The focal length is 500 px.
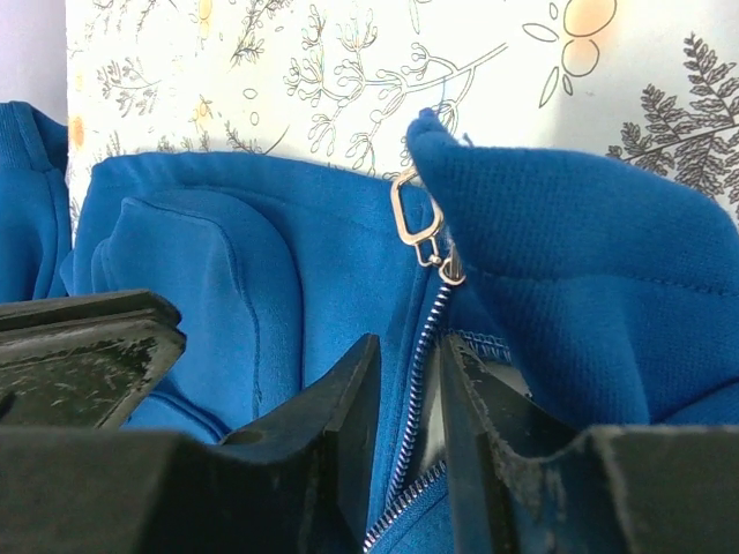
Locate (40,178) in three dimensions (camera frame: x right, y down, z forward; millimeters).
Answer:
(-266, -80, 428)

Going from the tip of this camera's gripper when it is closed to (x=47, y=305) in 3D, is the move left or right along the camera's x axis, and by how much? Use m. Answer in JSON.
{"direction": "left", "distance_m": 0.092}

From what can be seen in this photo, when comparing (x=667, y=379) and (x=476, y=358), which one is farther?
(x=476, y=358)

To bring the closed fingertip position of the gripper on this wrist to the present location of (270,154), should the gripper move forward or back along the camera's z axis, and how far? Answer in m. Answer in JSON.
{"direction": "forward", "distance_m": 0.065}

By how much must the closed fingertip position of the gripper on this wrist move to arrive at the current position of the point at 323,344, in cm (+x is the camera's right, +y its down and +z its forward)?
(-2.9, 0.5, 4.1)

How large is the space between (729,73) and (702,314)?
0.049 m

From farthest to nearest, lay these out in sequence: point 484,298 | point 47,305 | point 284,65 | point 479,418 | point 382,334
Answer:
point 284,65
point 382,334
point 47,305
point 484,298
point 479,418

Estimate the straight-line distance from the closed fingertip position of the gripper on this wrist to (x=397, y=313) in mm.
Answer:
13

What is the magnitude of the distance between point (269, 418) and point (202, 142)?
0.204 m

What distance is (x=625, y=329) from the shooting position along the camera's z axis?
0.096 meters

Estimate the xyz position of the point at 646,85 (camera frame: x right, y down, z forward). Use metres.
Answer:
(0.061, -0.043, 0.106)

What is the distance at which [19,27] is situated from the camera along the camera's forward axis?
458 millimetres

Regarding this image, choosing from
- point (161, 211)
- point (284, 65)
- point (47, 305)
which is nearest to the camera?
point (47, 305)

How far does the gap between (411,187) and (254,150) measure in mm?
97

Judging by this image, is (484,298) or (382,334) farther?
(382,334)

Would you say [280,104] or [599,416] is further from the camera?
[280,104]

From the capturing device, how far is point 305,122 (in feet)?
0.642

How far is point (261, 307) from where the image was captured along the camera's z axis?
197mm

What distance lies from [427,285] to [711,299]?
0.077 metres

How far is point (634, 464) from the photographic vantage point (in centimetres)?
3.1

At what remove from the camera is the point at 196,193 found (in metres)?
0.233

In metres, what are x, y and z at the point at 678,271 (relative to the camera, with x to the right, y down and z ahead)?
(0.060, -0.001, 0.091)

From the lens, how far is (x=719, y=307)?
90 mm

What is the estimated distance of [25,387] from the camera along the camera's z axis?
0.116 metres

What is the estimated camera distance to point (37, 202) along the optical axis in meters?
0.428

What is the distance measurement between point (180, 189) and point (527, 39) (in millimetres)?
180
